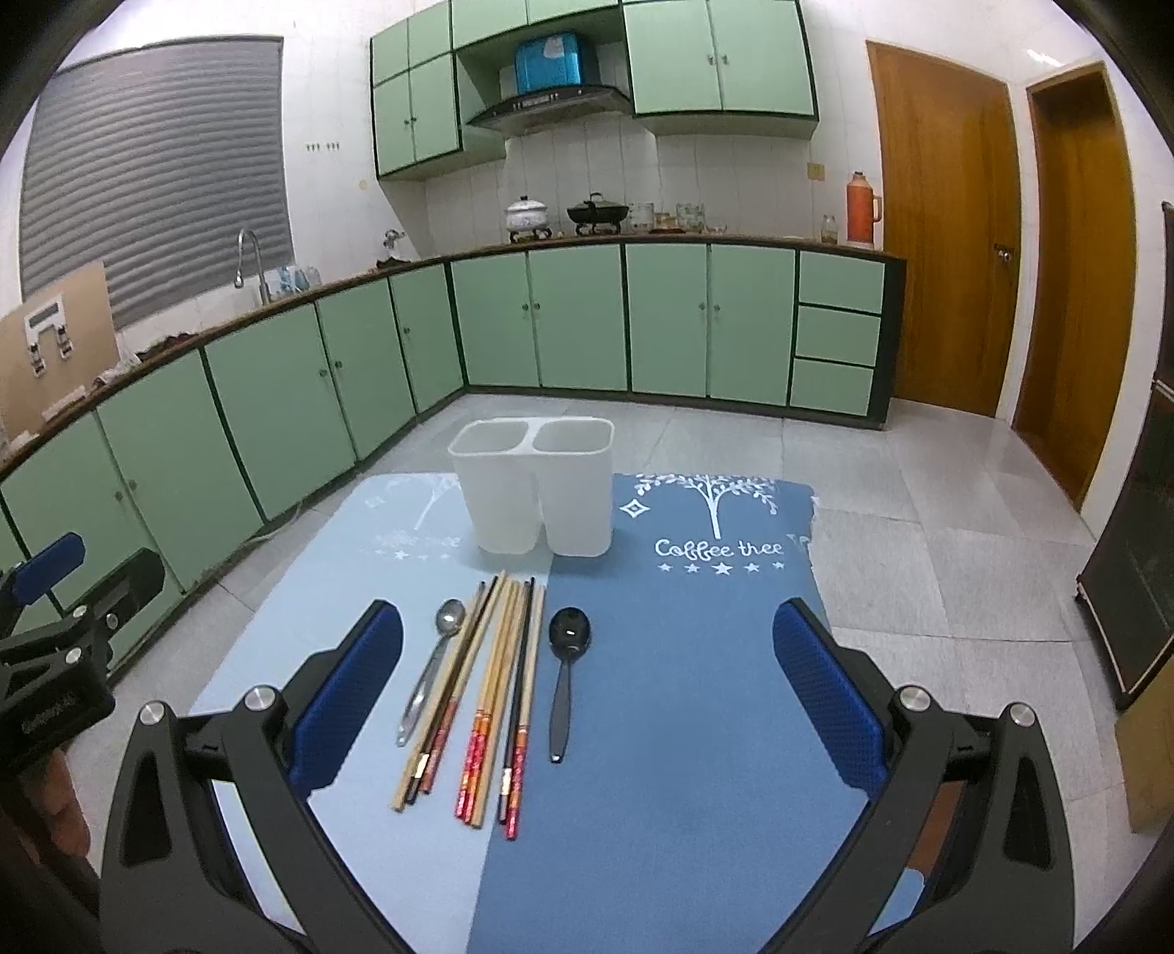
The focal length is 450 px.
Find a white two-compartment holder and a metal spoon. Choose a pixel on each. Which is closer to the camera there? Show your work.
White two-compartment holder: pixel (536, 492), depth ≈ 42.2 cm
Metal spoon: pixel (434, 668), depth ≈ 33.7 cm
Depths: 33.7 < 42.2
Closer to the camera: metal spoon
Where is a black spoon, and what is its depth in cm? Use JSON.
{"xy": [567, 672], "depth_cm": 32.9}
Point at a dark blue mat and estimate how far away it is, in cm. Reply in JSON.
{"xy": [698, 698], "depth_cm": 30.1}
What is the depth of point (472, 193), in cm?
231.7
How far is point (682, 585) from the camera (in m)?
0.405
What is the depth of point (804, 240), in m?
1.481
